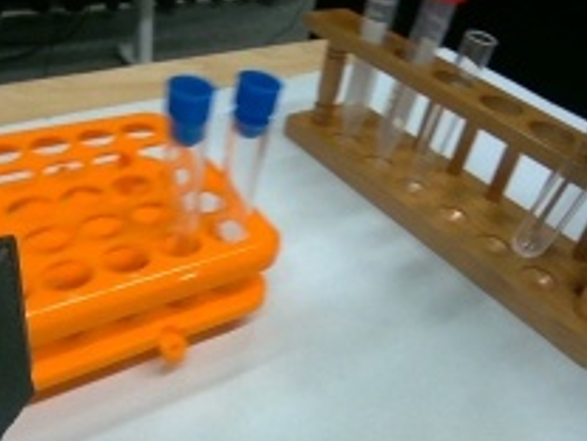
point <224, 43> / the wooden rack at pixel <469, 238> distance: 1.984 meters
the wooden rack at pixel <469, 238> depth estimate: 0.339 meters
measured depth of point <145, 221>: 0.253 meters
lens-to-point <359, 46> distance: 0.353 meters
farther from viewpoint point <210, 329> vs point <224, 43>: point <224, 43>
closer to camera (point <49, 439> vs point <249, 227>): point <49, 439>
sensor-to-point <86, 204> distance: 0.256 meters
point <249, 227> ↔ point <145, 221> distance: 0.044 meters
